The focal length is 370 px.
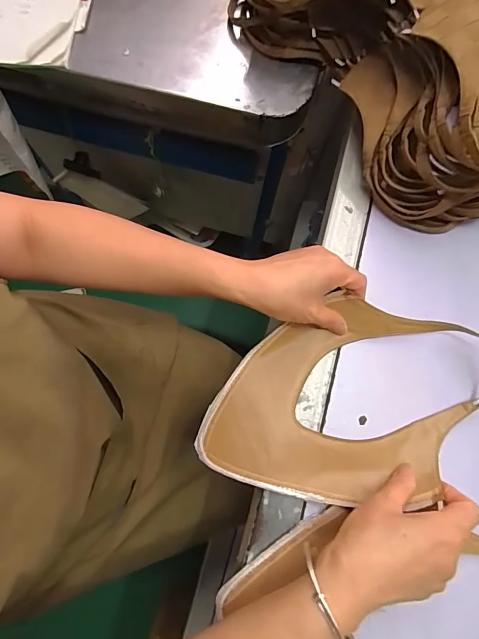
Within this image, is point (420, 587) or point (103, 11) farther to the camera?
point (103, 11)

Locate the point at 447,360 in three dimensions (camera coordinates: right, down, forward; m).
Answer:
(0.204, 0.039, 0.391)

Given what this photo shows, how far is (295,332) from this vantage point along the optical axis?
38.1cm

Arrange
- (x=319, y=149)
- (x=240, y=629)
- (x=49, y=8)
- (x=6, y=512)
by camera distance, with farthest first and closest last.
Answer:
(x=319, y=149), (x=49, y=8), (x=240, y=629), (x=6, y=512)

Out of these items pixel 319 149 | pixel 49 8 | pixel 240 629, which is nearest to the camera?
pixel 240 629

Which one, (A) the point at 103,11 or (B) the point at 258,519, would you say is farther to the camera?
(A) the point at 103,11

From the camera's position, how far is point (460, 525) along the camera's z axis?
0.303m

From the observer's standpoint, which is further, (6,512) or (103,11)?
(103,11)

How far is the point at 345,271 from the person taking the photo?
34.0 centimetres

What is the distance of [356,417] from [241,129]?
14.07 inches

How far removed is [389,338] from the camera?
1.292 feet

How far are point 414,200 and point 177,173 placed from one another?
47.5 centimetres

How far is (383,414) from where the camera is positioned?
382 millimetres

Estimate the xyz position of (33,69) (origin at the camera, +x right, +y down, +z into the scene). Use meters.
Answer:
(-0.258, -0.312, 0.427)

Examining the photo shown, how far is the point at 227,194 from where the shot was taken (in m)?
0.769

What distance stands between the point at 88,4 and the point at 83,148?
0.948 feet

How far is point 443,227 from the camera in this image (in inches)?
16.25

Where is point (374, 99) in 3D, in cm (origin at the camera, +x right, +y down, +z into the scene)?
(14.0, -23.3, 39.4)

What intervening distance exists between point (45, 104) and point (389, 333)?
0.691 metres

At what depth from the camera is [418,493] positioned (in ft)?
1.150

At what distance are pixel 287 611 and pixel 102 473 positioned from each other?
0.234m

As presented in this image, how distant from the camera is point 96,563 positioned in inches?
17.99

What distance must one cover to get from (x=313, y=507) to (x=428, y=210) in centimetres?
31.1
